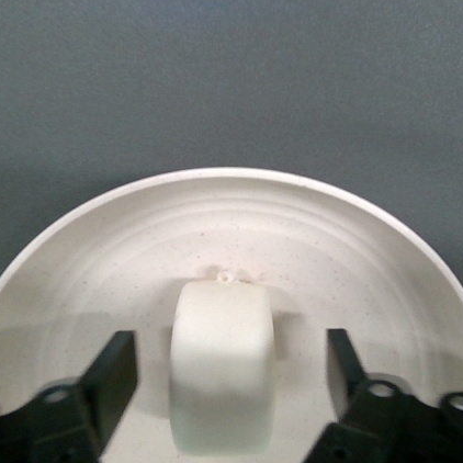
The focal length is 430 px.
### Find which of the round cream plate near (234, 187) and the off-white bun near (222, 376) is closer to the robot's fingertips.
For the round cream plate near (234, 187) versus the off-white bun near (222, 376), the item nearer the tool tip is the off-white bun.

